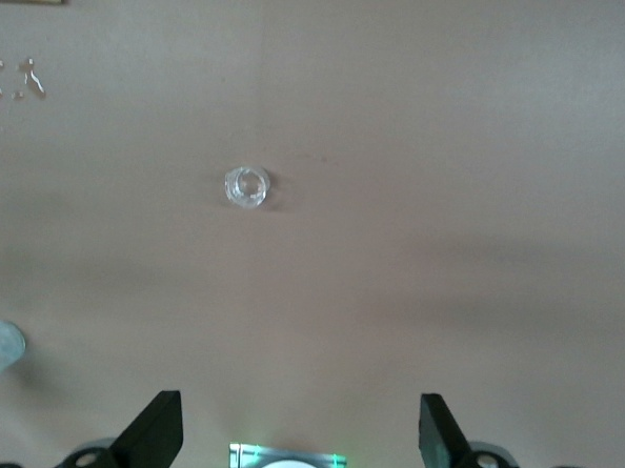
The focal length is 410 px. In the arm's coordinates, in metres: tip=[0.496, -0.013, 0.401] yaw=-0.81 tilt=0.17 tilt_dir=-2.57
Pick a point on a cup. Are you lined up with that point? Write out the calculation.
Cup: at (246, 188)
Where the gripper would land: (328, 215)
Error right in the image: about -0.108 m
Error up in the image: about 0.037 m
Image right, in the arm's axes = (cos(yaw), sin(yaw)) = (cos(-0.81), sin(-0.81)) = (0.689, -0.724)
Image up, in the arm's axes = (-sin(yaw), cos(yaw)) = (0.724, 0.689)
Move = error right * image right + error up * image up = -0.108 * (0.689, -0.724) + 0.037 * (0.724, 0.689) = (-0.048, 0.104) m
New position = tip + move = (0.496, -0.013) + (-0.048, 0.104) = (0.448, 0.091) m
Distance to move = sqrt((-0.048)^2 + 0.104^2) = 0.115 m
Lined up (within 0.02 m)? 0.115 >= 0.02, so no
